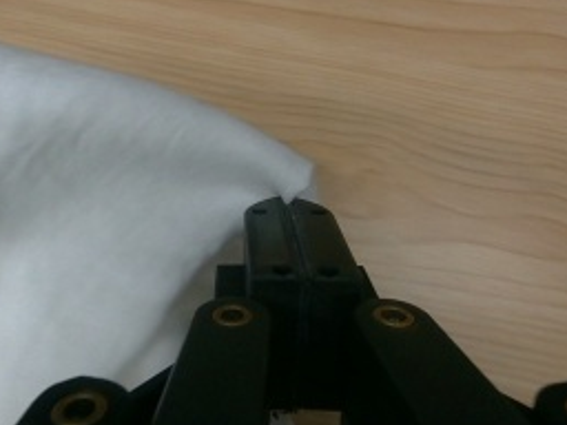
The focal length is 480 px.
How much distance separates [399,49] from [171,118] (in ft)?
0.244

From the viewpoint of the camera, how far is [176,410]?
0.054m

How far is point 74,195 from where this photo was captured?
0.320 ft

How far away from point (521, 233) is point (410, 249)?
28 millimetres

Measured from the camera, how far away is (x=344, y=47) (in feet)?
0.465

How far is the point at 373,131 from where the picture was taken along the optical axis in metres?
0.132

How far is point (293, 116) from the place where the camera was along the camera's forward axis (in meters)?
0.131

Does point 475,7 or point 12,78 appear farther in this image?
point 475,7

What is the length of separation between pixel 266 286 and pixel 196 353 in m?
0.018

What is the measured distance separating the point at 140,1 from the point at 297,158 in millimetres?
75

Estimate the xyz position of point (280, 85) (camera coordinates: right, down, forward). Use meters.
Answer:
(-0.001, -0.035, 0.135)

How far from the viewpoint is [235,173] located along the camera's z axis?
0.103 meters

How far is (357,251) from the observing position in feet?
0.390

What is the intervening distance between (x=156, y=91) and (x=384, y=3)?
3.16 inches

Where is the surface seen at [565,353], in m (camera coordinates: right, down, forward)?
(0.063, 0.032, 0.115)

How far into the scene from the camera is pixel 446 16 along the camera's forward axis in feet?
0.490

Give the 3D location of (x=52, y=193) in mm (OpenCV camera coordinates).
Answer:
(-49, -4, 97)

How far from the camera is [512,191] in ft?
0.423

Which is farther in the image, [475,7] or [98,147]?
[475,7]

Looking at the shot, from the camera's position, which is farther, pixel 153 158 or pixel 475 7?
pixel 475 7
